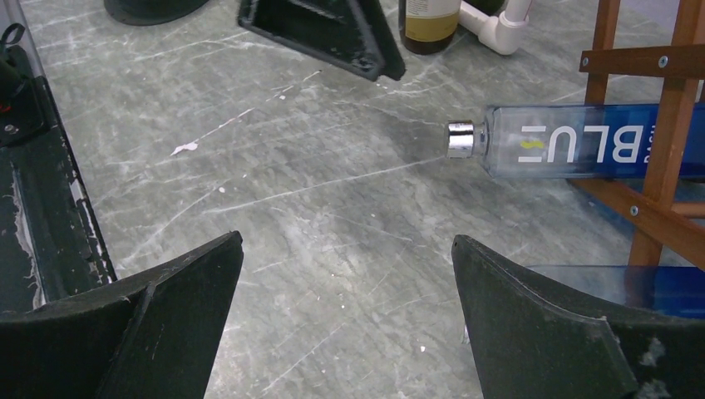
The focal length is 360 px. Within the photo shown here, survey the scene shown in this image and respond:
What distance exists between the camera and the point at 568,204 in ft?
1.184

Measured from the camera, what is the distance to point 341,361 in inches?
12.30

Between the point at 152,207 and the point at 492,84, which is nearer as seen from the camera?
the point at 152,207

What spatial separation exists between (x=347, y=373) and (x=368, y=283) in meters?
0.079

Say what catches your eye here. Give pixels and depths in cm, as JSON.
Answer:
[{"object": "blue bottle", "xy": [583, 145], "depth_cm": 28.7}, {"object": "wine rack", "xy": [665, 62], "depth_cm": 23.6}]

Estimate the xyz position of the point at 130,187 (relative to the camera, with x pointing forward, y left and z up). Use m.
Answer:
(0.416, 0.266, 0.012)

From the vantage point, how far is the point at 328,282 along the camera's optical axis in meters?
0.345

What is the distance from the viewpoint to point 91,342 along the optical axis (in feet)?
0.220

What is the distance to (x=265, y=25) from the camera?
20.8cm

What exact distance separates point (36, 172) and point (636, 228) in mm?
629

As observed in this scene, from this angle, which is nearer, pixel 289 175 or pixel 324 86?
pixel 289 175

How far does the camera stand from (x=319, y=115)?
44.0cm

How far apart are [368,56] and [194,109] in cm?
33.4

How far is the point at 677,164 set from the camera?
245mm

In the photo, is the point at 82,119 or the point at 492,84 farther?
the point at 82,119

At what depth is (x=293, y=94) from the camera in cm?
46.0

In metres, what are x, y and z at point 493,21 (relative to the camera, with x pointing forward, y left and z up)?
(0.441, -0.165, 0.217)

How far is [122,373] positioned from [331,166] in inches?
13.29
